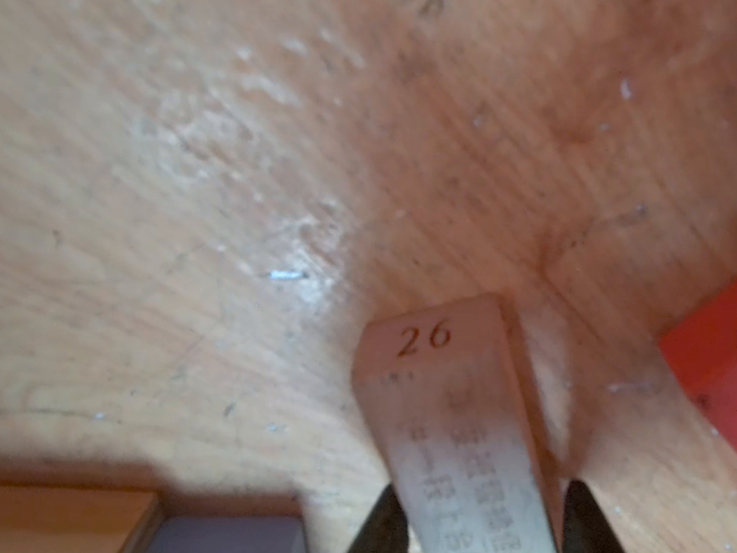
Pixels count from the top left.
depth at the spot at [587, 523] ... 7.8 cm
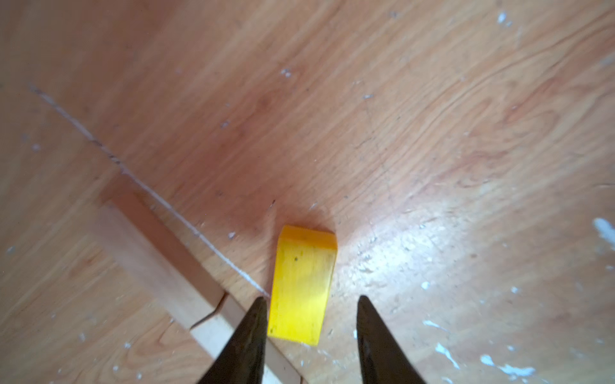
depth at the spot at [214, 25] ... 9.3 cm
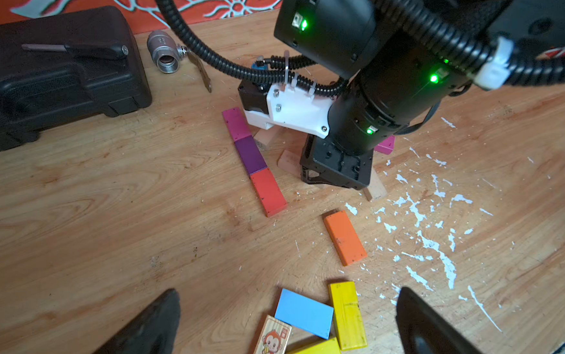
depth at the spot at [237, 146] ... 32.5 cm
